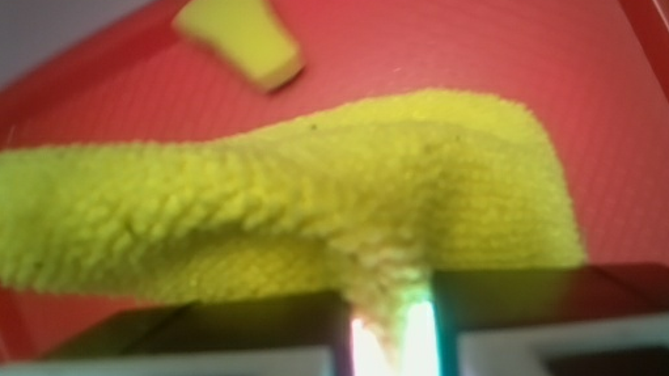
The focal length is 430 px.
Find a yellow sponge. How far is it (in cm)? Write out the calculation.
Pixel: (231, 17)
Opposite edges: (226, 60), (267, 0)
Apparent span = sqrt((267 - 226)^2 + (60 - 0)^2) = 73 px
Actual span ≈ 3.7 cm
Distance from the camera = focal length * actual span / apparent span = 430 * 3.7 / 73 = 21.8 cm
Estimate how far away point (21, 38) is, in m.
0.220
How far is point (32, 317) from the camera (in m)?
0.237
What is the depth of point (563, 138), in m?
0.230
